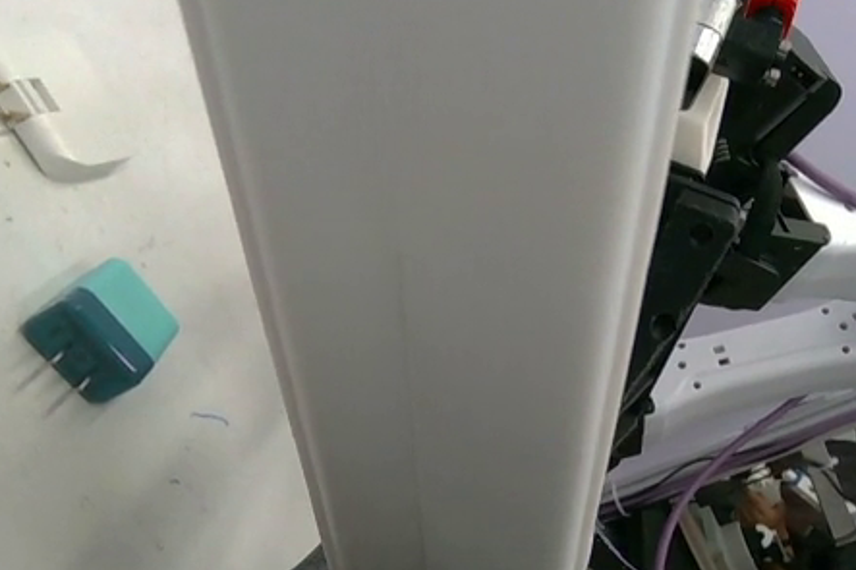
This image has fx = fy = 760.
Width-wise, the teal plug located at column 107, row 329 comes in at 0.048 m.
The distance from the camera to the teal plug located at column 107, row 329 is 0.279 m.
